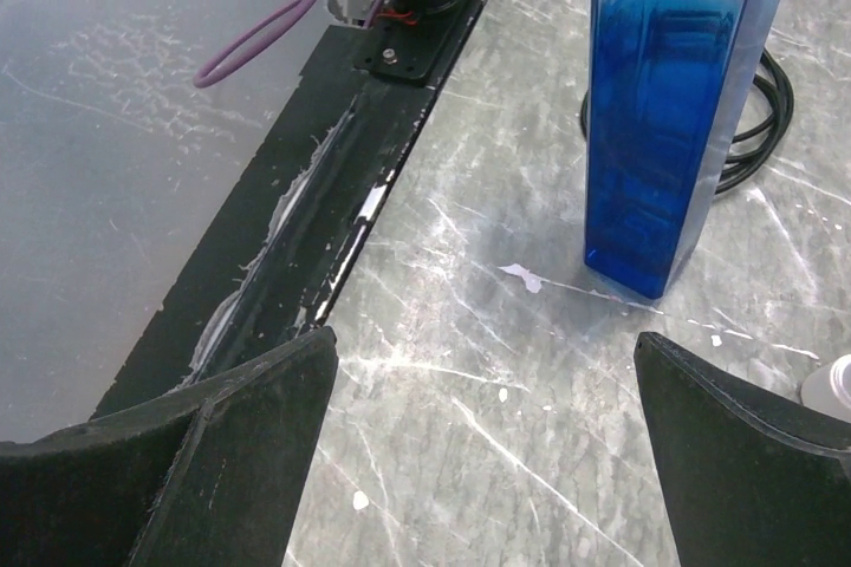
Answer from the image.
Question: What side-to-side motion aligns the claw with the blue bottle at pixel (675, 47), in m?
Answer: right by 0.071m

Question: By how much should the gripper move forward to bring its tips level with the blue bottle, in m?
Answer: about 0.110m

